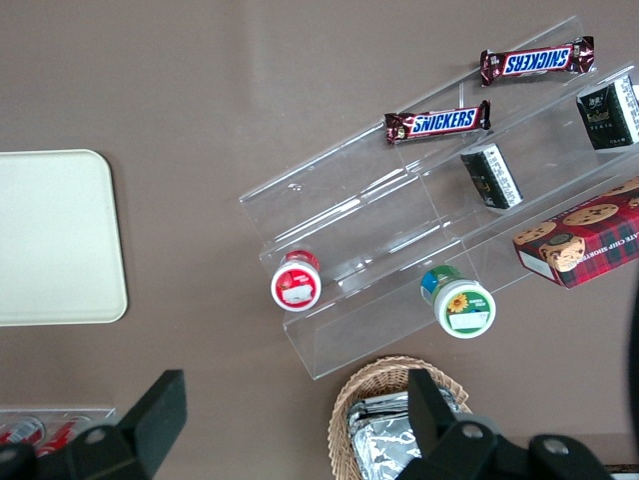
Which of these is closer to the viewer: pixel (298, 395) or pixel (288, 331)?
(A) pixel (288, 331)
(B) pixel (298, 395)
A

For this image, determine the depth of pixel (509, 116).
(A) 322 millimeters
(B) 552 millimeters
B

How distant is pixel (298, 395) from pixel (553, 314)?
(A) 193 millimeters
(B) 91 millimeters
(C) 873 millimeters
(D) 411 millimeters
D

Estimate depth: pixel (226, 244).
(A) 257 millimeters
(B) 170 millimeters
(C) 588 millimeters
(D) 389 millimeters
C

Tell me the distance from the viewpoint to pixel (553, 314).
(A) 601 millimeters
(B) 3913 millimeters
(C) 2096 millimeters
(D) 1122 millimeters
A

Tell me the distance between the camera and pixel (255, 183).
(A) 290 millimeters
(B) 571 millimeters
(C) 1123 millimeters
(D) 147 millimeters
B

How much distance lies between pixel (509, 116) and pixel (255, 183), point to point?
(A) 231 millimeters
(B) 368 millimeters
(C) 145 millimeters
B

distance from camera to pixel (441, 92)?
(A) 143 millimeters
(B) 549 millimeters
(C) 280 millimeters
B

